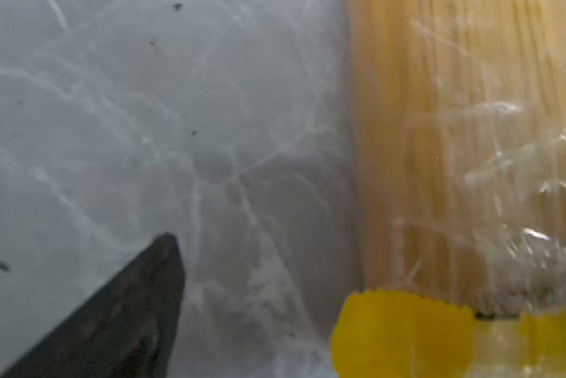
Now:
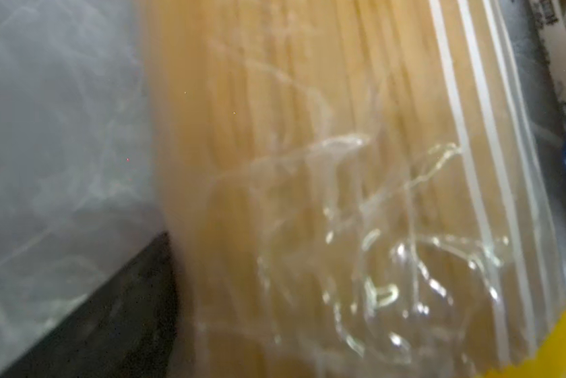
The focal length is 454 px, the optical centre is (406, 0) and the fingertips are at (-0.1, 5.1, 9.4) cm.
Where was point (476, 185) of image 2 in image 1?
out of view
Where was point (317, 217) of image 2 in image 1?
[486, 154]
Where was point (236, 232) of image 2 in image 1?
[427, 157]
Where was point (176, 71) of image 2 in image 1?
[386, 42]
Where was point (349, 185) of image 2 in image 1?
[509, 136]
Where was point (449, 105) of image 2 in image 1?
out of view
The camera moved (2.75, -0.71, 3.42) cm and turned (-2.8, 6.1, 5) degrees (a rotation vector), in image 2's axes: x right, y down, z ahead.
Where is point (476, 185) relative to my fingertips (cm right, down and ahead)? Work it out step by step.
Match in image 1: out of view, so can't triangulate
Depth by eye ≈ 8.5 cm
Right of the camera ≈ 1.3 cm
Down from the camera ≈ 3.2 cm
From the fingertips = (right, down, depth) - fingertips = (1.3, 3.2, 8.5) - (-0.1, 5.1, 9.4) = (1.4, -1.9, -0.9) cm
Is that point where the fingertips would close? no
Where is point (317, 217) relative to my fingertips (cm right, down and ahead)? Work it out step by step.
Match in image 1: (486, 154)
Lens distortion: small
With the camera's turn undone = (486, 154) rotated by (2.8, -6.1, -5) degrees = (448, 122)
Parallax in x = 448 - 317 = 131 px
Pixels from centre = 448 - 406 = 42 px
Depth = (focal length · move right - pixels from centre · move ahead) / parallax = (454 · 2.75 - 42 · 3.42) / 131 = (1248.5 - 143.64) / 131 = 1104.86 / 131 = 8.4 cm
Right of the camera ≈ -1.7 cm
Down from the camera ≈ 3.8 cm
From the fingertips = (right, down, depth) - fingertips = (-1.7, 3.8, 8.4) - (-0.1, 5.1, 9.4) = (-1.6, -1.3, -1.0) cm
Is that point where the fingertips would close? maybe
